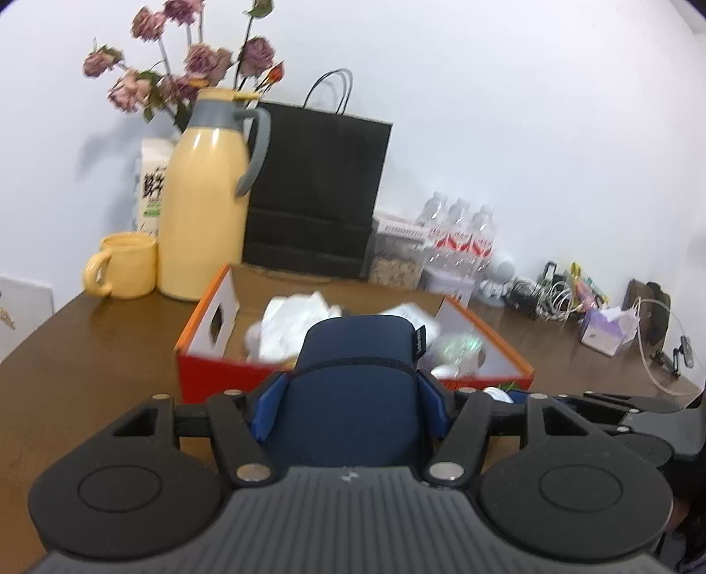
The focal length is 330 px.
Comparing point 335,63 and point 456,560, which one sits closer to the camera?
point 456,560

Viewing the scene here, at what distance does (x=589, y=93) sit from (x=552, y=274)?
1.918 feet

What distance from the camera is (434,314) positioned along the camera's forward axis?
1.635ft

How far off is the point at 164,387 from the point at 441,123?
0.72 m

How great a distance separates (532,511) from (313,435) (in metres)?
0.08

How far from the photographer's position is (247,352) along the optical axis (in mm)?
356

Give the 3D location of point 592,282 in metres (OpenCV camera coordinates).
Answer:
(0.760, -0.039, 0.837)

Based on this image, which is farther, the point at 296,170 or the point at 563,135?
the point at 563,135

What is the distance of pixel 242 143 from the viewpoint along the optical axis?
42.2 cm

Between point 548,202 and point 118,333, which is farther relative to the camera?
point 548,202

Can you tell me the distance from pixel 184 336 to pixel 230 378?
5.0 centimetres

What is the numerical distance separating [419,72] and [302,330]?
2.105 ft

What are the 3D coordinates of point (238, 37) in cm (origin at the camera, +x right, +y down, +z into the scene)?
(-24.2, -55.0, 51.3)

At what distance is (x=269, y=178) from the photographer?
55.0cm

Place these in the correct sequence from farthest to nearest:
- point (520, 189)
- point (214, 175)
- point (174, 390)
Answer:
point (520, 189), point (214, 175), point (174, 390)

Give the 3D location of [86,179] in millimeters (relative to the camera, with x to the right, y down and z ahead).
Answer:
(-632, -275, 558)

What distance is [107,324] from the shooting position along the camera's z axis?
12.99 inches

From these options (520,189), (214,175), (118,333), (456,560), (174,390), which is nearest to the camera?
(456,560)

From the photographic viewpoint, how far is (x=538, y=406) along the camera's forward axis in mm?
83

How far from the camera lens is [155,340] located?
33.5 centimetres

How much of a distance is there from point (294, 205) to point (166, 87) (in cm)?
33.3

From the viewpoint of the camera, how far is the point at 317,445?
100 millimetres

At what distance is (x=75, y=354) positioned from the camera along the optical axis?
0.852 ft
